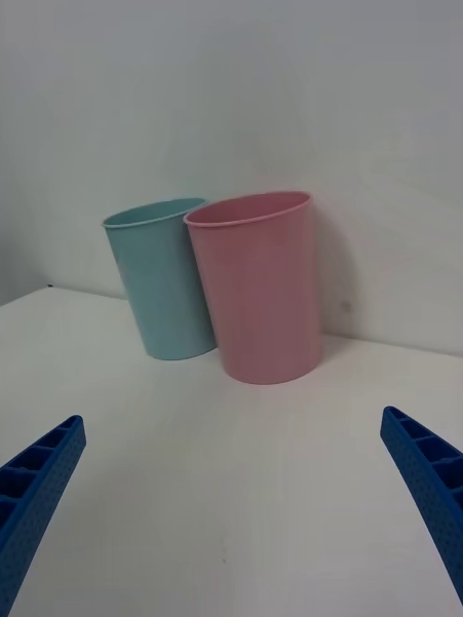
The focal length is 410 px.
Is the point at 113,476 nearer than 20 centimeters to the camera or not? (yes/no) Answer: no
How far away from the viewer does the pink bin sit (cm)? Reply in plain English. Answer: Approximately 47.3 centimeters.
